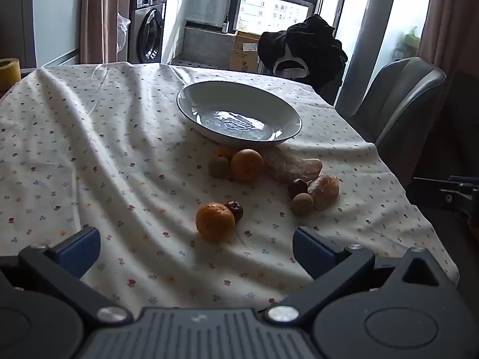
To pass between the yellow tape roll and the peeled orange mandarin at (215,222) without going around either, which side of the peeled orange mandarin at (215,222) should the fingers skim past, left or right?
Answer:
left
In standard image coordinates, where y grows downward, which of the yellow tape roll or the peeled orange mandarin at (215,222) has the smaller y value?
Answer:
the yellow tape roll
False or true: from the camera, it is false that the yellow tape roll is right of the peeled orange mandarin at (215,222)?
Answer:
true
